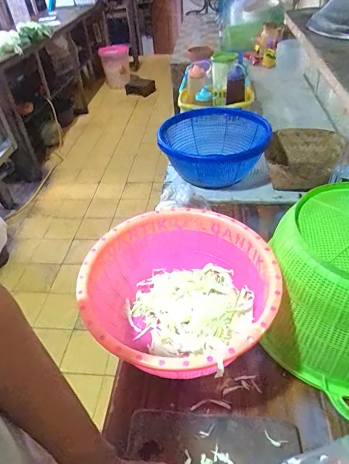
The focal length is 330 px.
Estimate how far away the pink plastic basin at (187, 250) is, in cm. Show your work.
Edges: (75, 293), (282, 293)
Actual size: about 36.2 cm
Apparent size = 282 - 75 = 207 px
Depth = focal length * actual size / apparent size = 330 * 36.2 / 207 = 57.7 cm
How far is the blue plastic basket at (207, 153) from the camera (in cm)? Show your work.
Edges: (156, 138), (271, 138)
Actual size: about 33.1 cm
Apparent size = 271 - 156 = 115 px
Depth = focal length * actual size / apparent size = 330 * 33.1 / 115 = 95.0 cm
